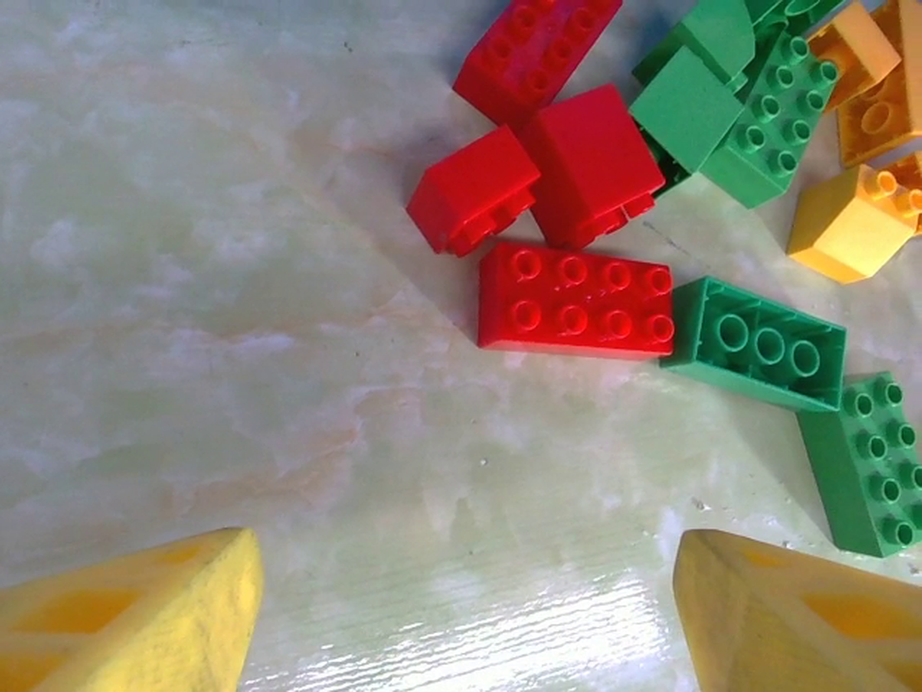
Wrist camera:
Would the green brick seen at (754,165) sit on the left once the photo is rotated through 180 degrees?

Yes

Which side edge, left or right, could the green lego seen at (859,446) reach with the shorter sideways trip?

Right

